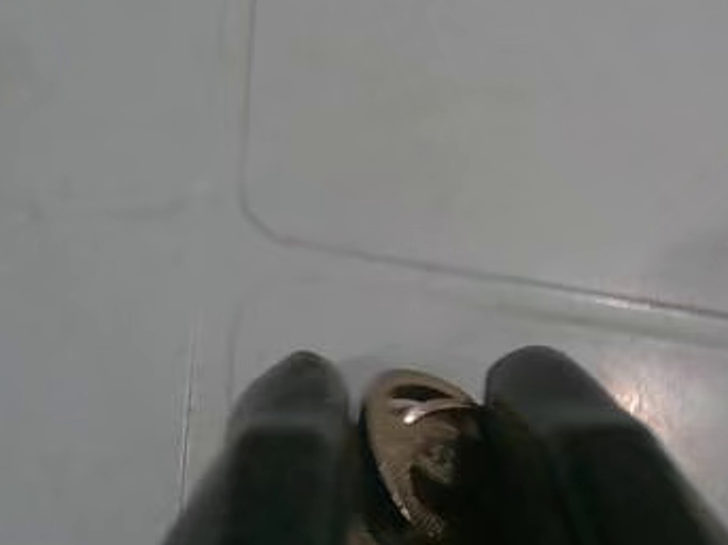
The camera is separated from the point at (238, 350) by 0.112 meters.
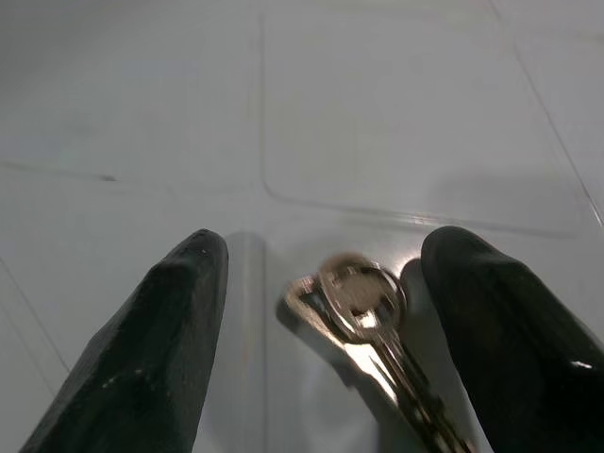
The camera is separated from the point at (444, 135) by 0.145 meters.
